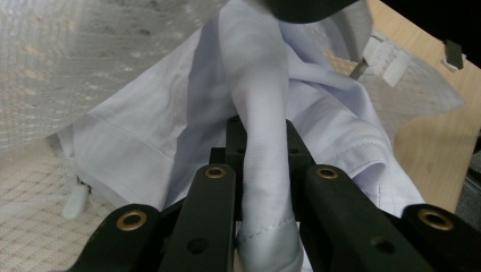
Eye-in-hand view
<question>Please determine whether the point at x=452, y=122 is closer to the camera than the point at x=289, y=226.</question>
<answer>no</answer>
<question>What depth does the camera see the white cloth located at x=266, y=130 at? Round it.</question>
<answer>I'd estimate 0.08 metres.</answer>
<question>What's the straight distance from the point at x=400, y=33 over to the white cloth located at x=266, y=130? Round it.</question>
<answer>Roughly 0.33 metres in a straight line.</answer>
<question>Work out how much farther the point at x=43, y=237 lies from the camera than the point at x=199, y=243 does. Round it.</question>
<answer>Something like 0.08 metres.</answer>
